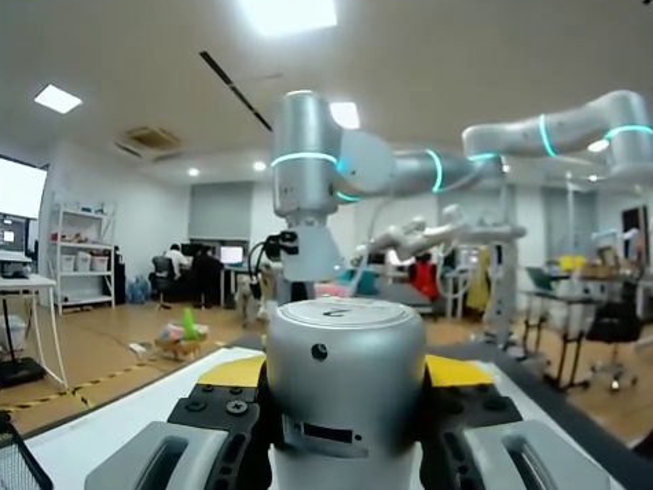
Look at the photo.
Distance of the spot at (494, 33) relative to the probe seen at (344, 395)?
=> 2507 millimetres
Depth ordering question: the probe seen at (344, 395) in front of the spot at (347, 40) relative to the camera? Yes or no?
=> yes
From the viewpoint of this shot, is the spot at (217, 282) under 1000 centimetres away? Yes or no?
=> yes
